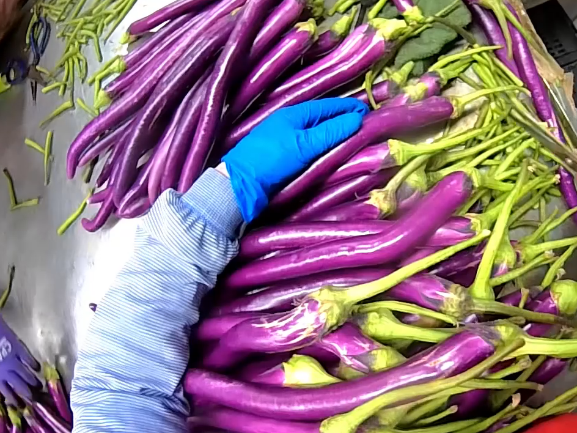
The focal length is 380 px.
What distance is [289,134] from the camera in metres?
0.306

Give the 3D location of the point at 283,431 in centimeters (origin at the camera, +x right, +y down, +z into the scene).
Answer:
(-1.3, 13.8, 21.8)

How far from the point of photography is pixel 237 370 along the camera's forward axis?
0.283 metres

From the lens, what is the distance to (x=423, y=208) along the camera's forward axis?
10.18 inches

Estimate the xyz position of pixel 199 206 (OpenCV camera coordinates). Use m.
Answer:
(-0.069, -0.007, 0.285)

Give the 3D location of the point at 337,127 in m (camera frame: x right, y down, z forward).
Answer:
(0.039, -0.075, 0.311)

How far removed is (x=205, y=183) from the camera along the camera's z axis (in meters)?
0.294

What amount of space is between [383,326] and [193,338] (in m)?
0.168

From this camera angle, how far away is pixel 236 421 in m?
0.262

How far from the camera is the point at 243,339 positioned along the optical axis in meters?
0.240

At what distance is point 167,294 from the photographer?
0.268m

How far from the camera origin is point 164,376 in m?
0.254

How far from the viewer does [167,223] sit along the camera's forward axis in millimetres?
279
